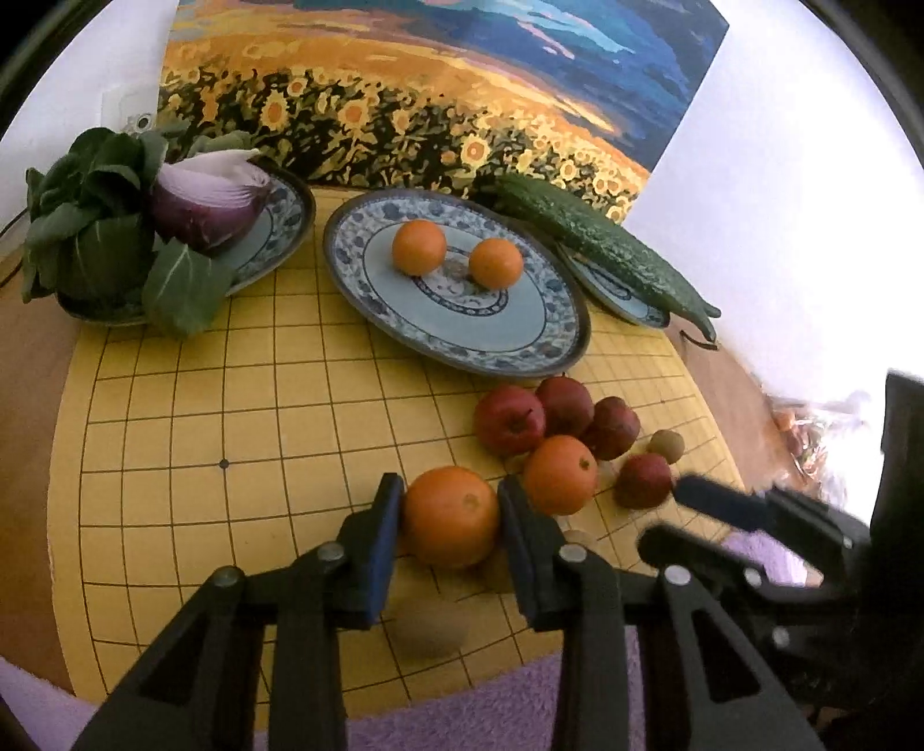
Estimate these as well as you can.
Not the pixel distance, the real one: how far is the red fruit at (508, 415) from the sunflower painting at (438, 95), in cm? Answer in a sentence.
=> My estimate is 25.7 cm.
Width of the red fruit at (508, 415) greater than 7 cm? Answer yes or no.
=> no
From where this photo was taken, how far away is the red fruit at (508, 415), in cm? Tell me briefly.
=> 14.2 cm, roughly.
